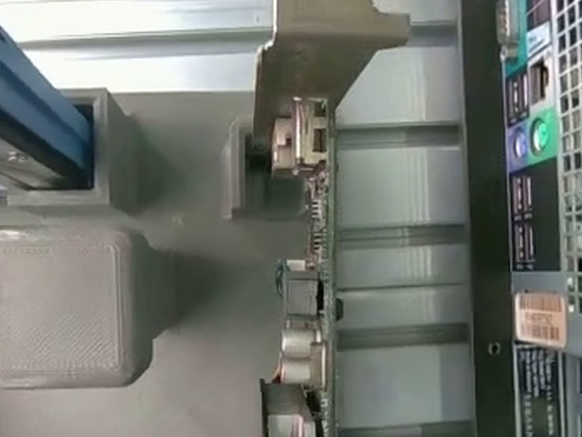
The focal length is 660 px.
The estimated depth of point [60, 170] from the camera is 19.3 centimetres.
Measured from the camera, the gpu at [297, 386] is 14.9 centimetres away.
The distance from the camera to point [95, 432] comes out to 24.4 centimetres.
Depth-wise, of point [384, 189] and point [297, 347], the nearer is point [297, 347].
Of the two, point [125, 349] and point [364, 85], the one nearest the camera is point [125, 349].
In this image, the depth of point [175, 132] is roughly 25.8 centimetres.
